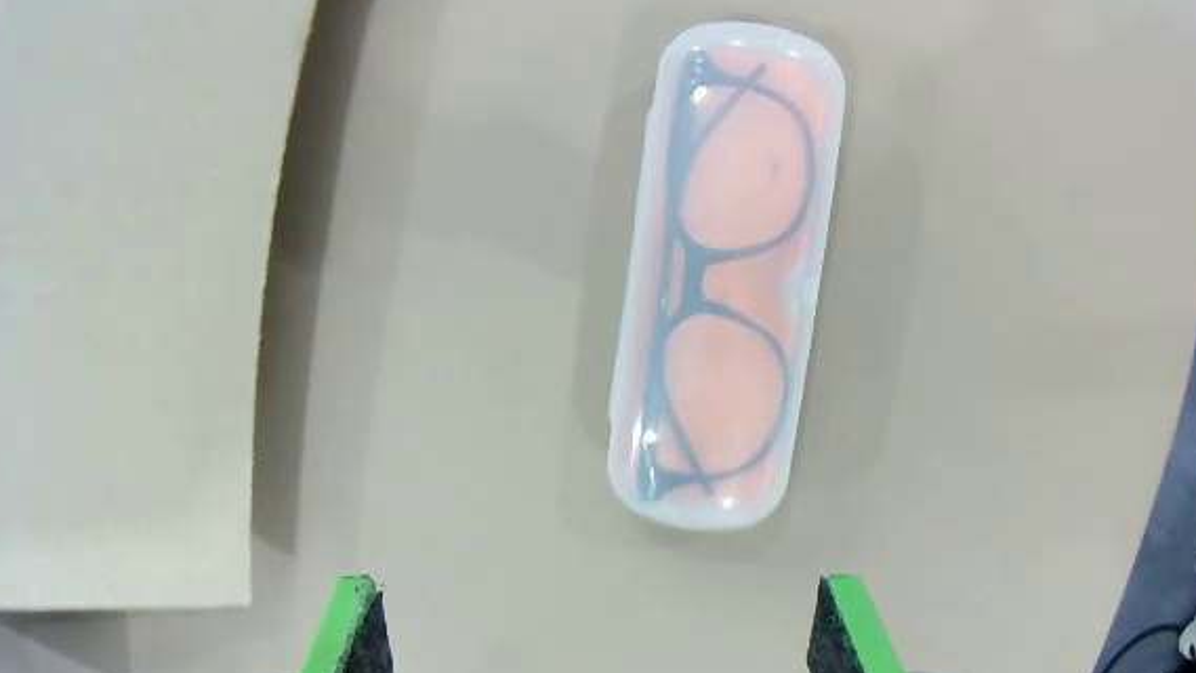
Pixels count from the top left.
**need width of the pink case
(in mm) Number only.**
66

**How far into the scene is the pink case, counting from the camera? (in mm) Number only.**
258

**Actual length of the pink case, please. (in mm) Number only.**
183

